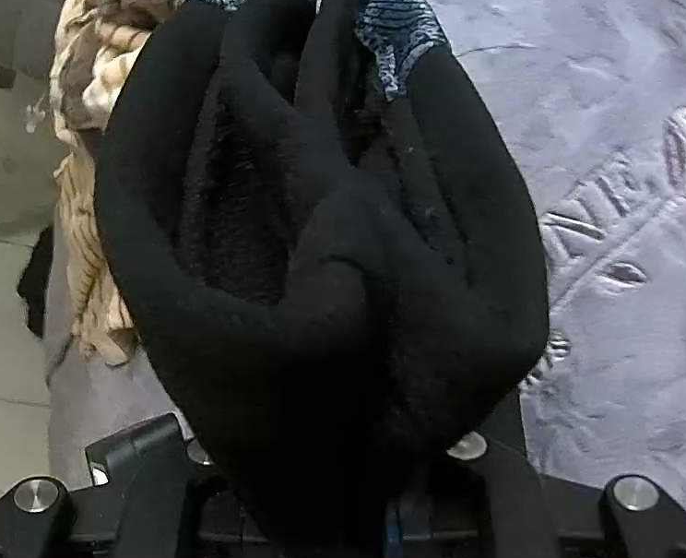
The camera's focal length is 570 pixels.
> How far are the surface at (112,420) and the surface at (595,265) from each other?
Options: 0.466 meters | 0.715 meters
0.715 meters
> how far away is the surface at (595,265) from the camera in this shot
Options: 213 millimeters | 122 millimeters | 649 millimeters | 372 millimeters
213 millimeters
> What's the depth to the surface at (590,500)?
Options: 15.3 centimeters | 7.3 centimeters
7.3 centimeters
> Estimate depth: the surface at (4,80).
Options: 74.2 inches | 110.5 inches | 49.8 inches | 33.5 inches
74.2 inches
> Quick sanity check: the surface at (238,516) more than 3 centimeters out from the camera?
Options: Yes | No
Yes
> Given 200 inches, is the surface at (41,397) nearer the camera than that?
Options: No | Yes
Yes
